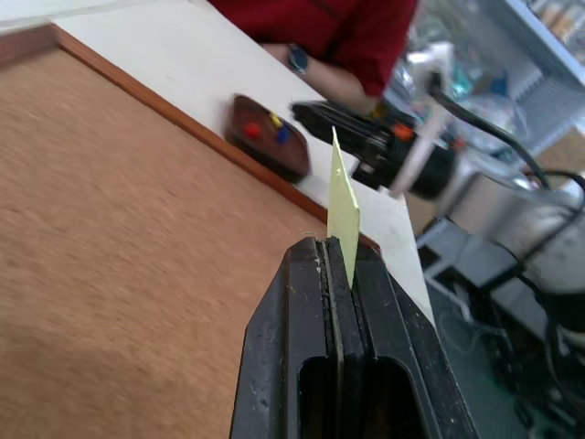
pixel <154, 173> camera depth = 8.5 inches
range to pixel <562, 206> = 10.2 inches
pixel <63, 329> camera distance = 5.2 inches
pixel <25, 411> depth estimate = 4.4 inches
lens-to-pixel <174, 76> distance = 13.0 inches
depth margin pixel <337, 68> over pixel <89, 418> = 26.4 inches
